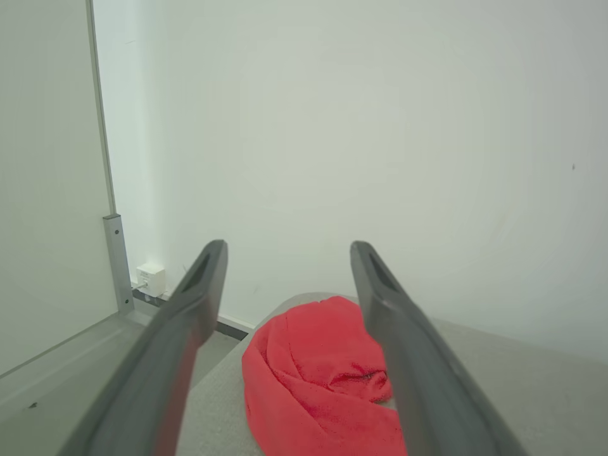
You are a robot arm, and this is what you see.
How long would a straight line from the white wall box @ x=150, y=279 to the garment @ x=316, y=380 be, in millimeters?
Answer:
805
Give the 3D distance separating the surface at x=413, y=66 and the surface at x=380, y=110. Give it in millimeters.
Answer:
90
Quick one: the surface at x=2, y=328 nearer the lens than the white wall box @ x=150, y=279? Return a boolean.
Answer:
True
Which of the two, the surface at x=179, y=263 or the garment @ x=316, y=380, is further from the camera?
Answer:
surface at x=179, y=263
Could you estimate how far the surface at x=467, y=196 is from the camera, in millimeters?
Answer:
581
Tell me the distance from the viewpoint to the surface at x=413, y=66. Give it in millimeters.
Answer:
561
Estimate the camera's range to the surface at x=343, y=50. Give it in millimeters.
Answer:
597
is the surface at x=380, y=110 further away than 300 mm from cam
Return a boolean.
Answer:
True
